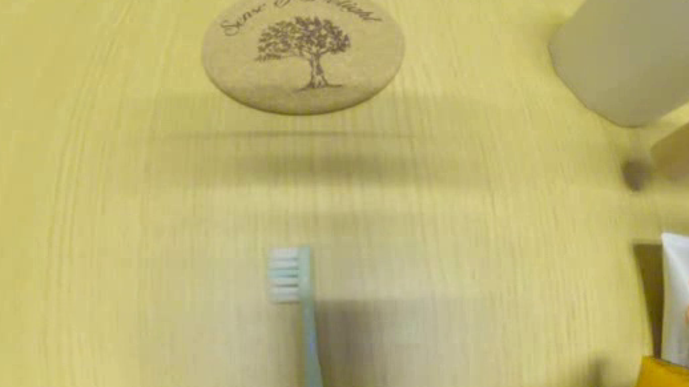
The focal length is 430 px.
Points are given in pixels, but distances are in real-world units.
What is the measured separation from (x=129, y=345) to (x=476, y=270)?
144 millimetres

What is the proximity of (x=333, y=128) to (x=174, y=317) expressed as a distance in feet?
0.359

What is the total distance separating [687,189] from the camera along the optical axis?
0.202 m

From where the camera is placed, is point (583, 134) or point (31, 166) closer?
point (31, 166)

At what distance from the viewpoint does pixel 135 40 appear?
19.6 centimetres

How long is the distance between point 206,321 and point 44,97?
0.161 m

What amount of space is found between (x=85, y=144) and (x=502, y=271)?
0.196 m

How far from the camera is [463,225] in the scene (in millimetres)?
172

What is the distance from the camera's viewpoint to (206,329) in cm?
14.6

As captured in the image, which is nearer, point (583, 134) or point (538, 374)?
point (538, 374)

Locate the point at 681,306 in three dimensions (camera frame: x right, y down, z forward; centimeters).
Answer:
(15.5, 4.8, 14.3)

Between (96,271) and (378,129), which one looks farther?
(378,129)

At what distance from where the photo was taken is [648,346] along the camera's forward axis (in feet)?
0.524

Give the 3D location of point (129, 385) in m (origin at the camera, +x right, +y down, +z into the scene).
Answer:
(-0.085, 0.080, 0.134)

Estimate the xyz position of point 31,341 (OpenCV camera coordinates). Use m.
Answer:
(-0.135, 0.062, 0.135)

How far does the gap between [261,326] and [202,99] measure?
11.7 cm

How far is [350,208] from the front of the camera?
6.68 inches

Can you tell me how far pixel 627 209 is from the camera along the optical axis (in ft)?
0.613

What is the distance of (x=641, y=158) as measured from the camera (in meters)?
0.203

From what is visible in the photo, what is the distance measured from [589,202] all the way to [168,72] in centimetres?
21.5

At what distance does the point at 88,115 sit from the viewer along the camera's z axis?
17.7 centimetres
